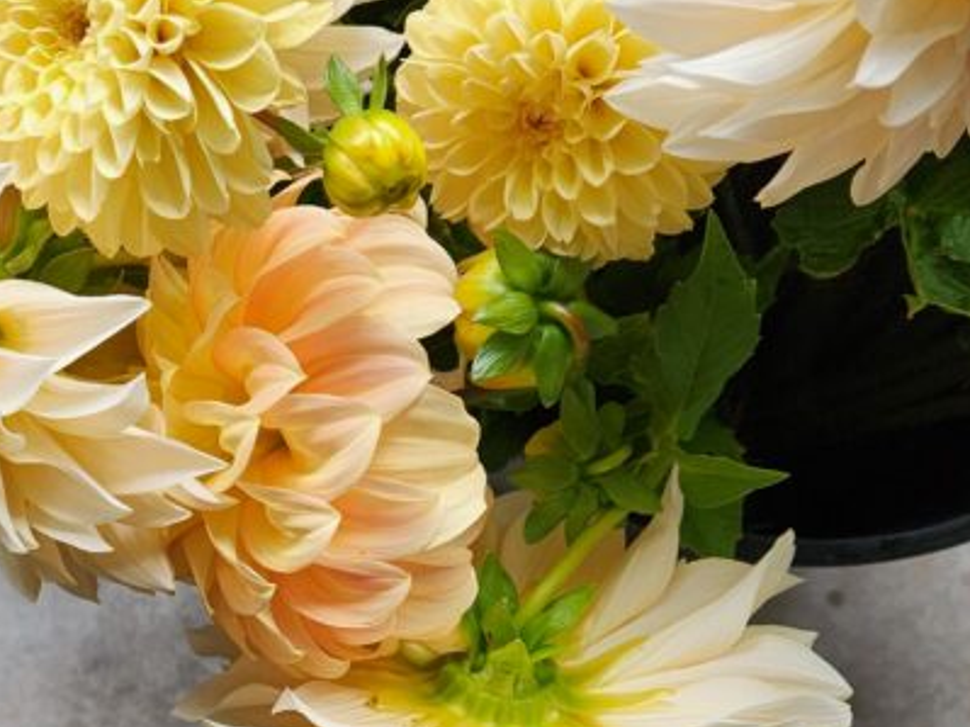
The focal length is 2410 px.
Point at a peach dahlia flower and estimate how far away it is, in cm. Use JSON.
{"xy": [319, 434], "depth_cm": 50.0}
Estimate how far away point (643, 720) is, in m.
0.55
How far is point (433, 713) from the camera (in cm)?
55.2
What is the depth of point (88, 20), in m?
0.46
